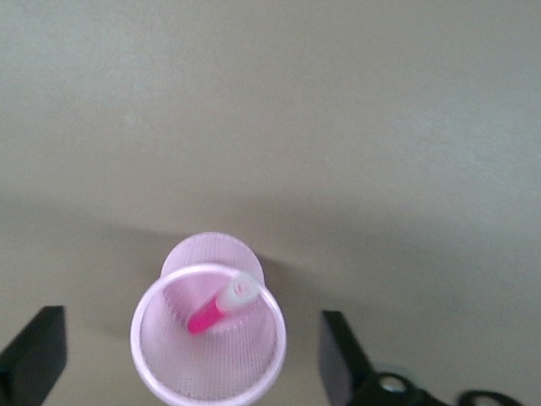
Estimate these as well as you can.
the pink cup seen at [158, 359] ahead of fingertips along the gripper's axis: 4.4 inches
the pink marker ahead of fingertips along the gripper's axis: 3.9 inches
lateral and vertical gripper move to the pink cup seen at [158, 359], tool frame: 1.2 inches left and 2.7 inches down
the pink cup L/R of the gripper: left
